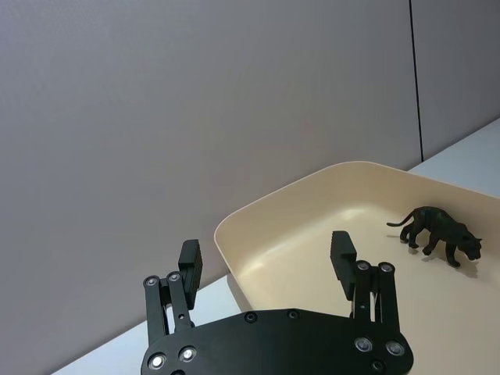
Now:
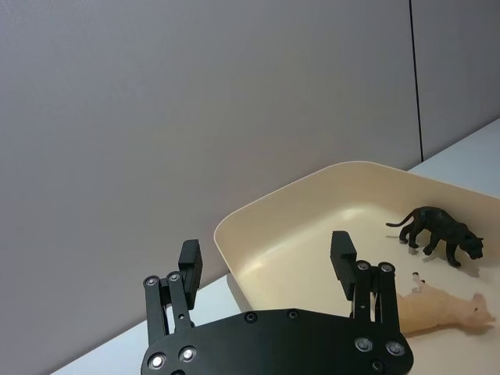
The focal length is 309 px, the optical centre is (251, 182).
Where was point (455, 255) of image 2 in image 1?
[455, 256]
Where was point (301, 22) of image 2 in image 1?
[301, 22]
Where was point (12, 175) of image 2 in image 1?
[13, 175]
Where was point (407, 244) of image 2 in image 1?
[407, 243]
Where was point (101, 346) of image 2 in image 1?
[101, 346]
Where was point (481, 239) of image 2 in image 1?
[480, 240]
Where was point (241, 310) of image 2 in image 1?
[241, 310]
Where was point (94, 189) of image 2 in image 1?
[95, 189]
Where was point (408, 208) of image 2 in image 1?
[409, 208]
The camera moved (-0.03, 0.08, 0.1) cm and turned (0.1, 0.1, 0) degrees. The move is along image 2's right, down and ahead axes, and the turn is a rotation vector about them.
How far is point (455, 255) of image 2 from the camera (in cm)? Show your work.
Same point in image 1: (455, 256)
Lens distortion: small
Corrected for the turn = (455, 256) rotated by (-0.1, -0.1, 0) degrees = (454, 256)
Parallax in x = 454 - 455 = -1 px, too small to triangulate
Depth ≈ 34.2 cm
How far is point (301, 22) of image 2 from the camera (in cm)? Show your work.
Same point in image 1: (301, 22)
Lens distortion: small
Corrected for the turn = (301, 22) rotated by (-0.1, -0.1, 0) degrees = (300, 23)
Parallax in x = 300 - 301 = -1 px, too small to triangulate
Depth ≈ 38.4 cm
